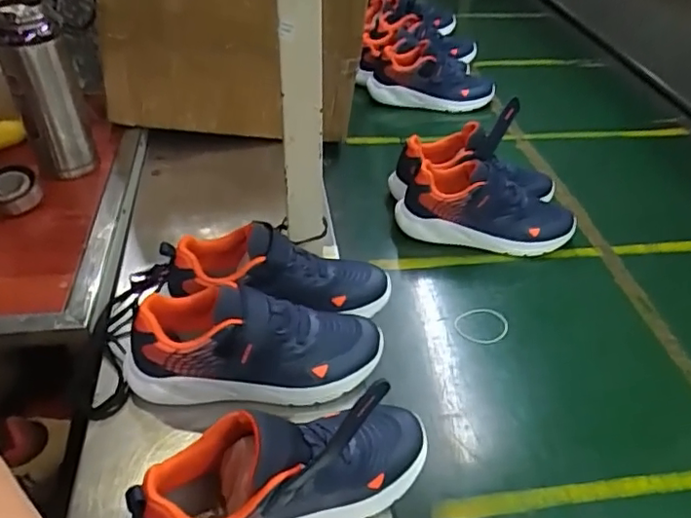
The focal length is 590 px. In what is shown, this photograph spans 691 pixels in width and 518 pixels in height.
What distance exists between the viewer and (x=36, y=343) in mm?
633

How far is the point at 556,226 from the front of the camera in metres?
0.814

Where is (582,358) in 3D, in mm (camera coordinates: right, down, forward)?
(267, 113, 649)

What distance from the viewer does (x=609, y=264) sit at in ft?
2.679

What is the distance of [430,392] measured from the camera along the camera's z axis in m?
0.642

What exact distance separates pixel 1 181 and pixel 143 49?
0.408m

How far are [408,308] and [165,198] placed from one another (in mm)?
466

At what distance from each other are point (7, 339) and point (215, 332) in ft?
0.824

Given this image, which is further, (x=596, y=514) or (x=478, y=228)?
(x=478, y=228)

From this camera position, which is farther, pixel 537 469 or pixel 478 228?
pixel 478 228

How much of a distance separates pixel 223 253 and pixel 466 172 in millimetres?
356

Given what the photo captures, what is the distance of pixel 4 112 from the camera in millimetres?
895

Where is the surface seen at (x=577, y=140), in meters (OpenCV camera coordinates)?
(0.424, -0.216, 1.060)

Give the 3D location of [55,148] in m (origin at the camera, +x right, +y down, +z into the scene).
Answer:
(-0.395, -0.150, 0.831)

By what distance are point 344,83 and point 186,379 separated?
561 millimetres

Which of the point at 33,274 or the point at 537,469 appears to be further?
the point at 33,274

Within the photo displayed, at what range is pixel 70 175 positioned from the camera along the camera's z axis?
2.846 ft

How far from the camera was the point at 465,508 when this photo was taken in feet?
1.773

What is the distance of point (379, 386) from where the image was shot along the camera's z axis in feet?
1.305

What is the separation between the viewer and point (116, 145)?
95.9cm

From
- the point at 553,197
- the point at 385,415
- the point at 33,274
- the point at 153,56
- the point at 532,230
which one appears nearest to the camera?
the point at 385,415

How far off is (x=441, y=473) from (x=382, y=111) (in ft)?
2.582

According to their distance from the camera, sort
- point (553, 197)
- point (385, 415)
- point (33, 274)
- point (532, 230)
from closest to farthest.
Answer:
point (385, 415), point (33, 274), point (532, 230), point (553, 197)
